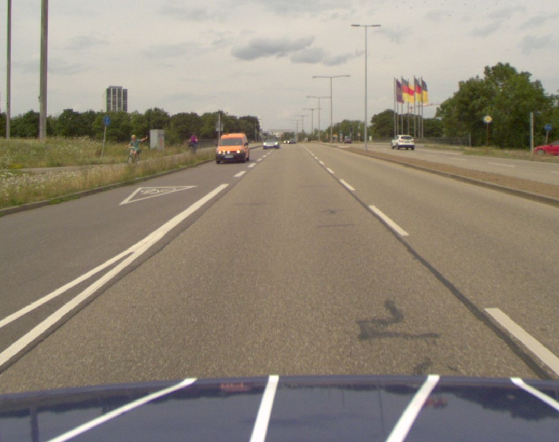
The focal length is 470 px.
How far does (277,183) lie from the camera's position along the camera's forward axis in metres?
16.3

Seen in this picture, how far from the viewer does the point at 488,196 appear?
12234mm

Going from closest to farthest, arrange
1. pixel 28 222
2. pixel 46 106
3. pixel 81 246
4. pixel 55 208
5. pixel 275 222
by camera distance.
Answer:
1. pixel 81 246
2. pixel 275 222
3. pixel 28 222
4. pixel 55 208
5. pixel 46 106

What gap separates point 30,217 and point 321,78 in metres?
62.4

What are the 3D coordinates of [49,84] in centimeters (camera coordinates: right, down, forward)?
(-1828, -1069, 3580)

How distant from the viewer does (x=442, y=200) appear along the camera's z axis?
461 inches

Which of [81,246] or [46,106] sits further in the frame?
[46,106]

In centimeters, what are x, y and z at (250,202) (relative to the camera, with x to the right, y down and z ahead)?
(-76, -51, 1204)

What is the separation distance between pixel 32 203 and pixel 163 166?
9.89m

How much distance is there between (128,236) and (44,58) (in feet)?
98.4

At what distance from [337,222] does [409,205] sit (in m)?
2.72

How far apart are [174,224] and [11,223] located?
4084 mm

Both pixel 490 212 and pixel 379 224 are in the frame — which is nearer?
pixel 379 224

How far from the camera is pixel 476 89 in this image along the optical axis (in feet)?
178

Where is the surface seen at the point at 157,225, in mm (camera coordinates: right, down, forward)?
(-2373, 58, 9286)

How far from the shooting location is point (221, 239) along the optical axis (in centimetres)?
789

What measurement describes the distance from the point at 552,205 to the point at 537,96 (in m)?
45.3

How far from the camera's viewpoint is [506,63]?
2086 inches

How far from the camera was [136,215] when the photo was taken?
35.5 ft

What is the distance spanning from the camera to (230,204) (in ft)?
38.7

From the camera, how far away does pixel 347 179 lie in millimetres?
17756

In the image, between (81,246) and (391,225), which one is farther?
(391,225)

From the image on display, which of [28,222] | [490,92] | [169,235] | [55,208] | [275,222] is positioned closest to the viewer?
[169,235]
